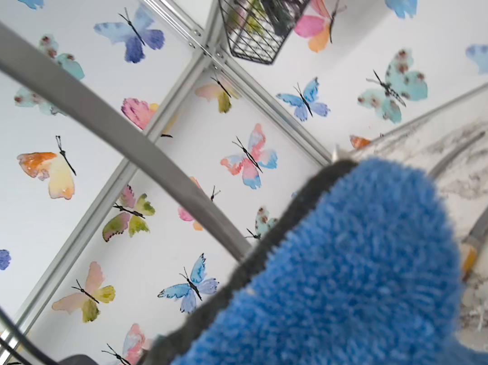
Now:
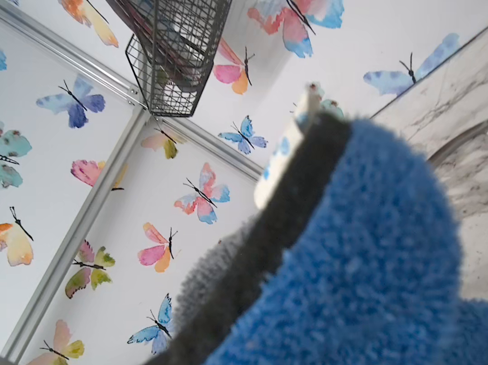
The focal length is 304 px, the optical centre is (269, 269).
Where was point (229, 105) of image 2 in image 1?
[299, 62]
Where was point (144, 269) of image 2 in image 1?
[182, 225]
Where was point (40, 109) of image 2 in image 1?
[97, 35]
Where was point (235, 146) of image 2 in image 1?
[291, 110]
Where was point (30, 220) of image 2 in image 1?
[75, 153]
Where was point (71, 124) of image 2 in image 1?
[127, 57]
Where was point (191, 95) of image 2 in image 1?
[279, 39]
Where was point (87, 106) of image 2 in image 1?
[145, 41]
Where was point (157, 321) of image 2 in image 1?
[189, 280]
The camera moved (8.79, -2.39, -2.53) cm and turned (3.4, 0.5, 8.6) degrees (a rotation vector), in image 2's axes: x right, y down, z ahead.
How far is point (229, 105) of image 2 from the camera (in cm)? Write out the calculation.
Match in image 1: (299, 62)
Lens distortion: small, but non-square pixels can throw off triangulation
Depth by eye ≈ 67.9 cm
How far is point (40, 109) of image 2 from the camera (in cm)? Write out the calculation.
Match in image 1: (97, 35)
Lens distortion: small, but non-square pixels can throw off triangulation
Depth by eye ≈ 68.9 cm
